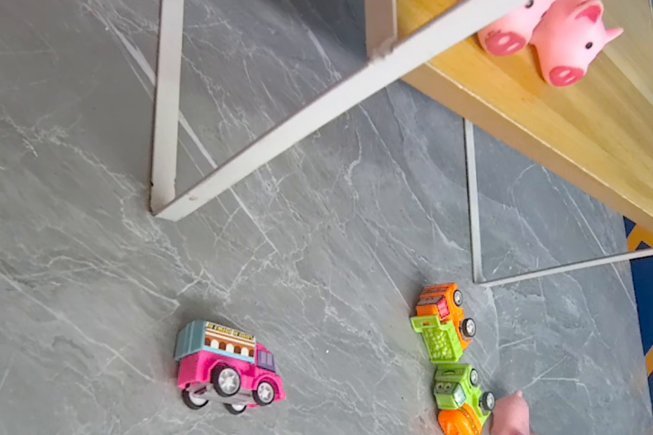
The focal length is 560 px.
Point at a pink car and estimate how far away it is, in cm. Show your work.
Position in the image: (227, 372)
Endpoints: (179, 362), (279, 375)
Span in pixels = √((279 − 179)² + (375 − 362)²) = 101 px
True span ≈ 4.7 cm
Depth = focal length × true span / span in pixels = 560 × 4.7 / 101 = 26.1 cm
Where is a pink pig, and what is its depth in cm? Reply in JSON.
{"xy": [569, 37], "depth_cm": 21.9}
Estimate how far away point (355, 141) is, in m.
0.392
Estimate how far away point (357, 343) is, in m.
0.360
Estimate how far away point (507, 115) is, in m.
0.208
